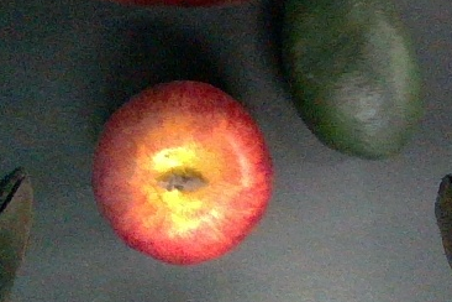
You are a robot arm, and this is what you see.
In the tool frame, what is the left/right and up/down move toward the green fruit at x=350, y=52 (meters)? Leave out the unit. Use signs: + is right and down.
(0.056, 0.021)

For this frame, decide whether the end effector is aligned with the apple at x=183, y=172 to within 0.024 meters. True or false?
False

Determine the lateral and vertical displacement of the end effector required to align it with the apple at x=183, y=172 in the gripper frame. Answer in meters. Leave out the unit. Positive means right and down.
(-0.012, 0.053)

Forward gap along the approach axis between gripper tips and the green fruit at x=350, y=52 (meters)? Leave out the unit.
0.103

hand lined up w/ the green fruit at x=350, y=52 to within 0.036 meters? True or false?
False

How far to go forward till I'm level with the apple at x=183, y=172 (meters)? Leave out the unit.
0.066

